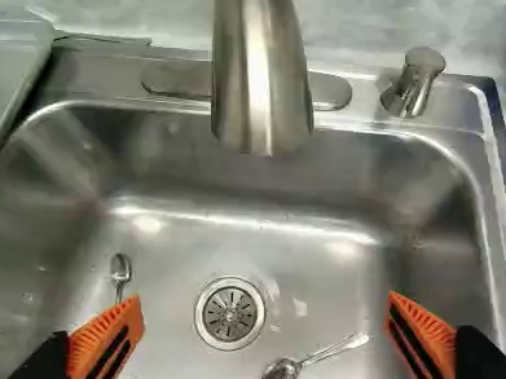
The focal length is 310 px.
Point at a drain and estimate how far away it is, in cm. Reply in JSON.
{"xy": [231, 313], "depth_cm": 49.8}
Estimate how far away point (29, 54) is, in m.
0.401
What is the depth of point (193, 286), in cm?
51.0
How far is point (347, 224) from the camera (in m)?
0.517
